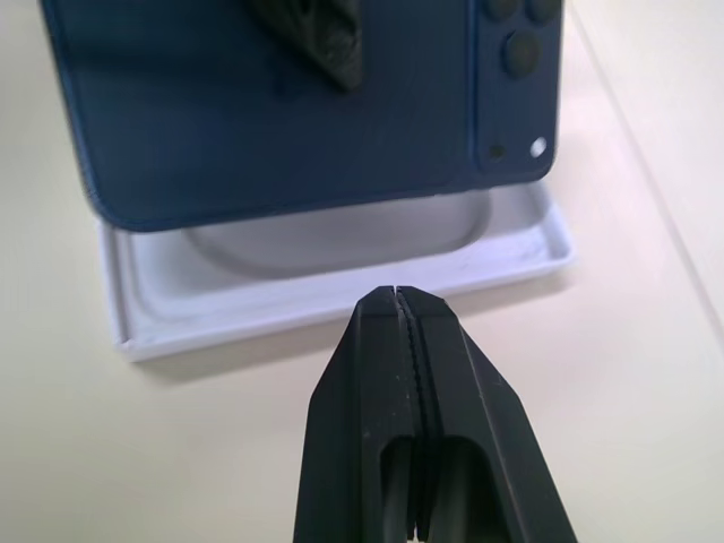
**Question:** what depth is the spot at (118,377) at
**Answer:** Looks like 14.6 centimeters.

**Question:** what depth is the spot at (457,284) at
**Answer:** Looks like 19.0 centimeters.

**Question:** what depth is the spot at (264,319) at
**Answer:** Looks like 16.0 centimeters.

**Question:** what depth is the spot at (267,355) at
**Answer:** Looks like 16.1 centimeters.

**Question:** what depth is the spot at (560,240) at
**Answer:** Looks like 21.7 centimeters.

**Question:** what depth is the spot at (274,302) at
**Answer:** Looks like 16.3 centimeters.

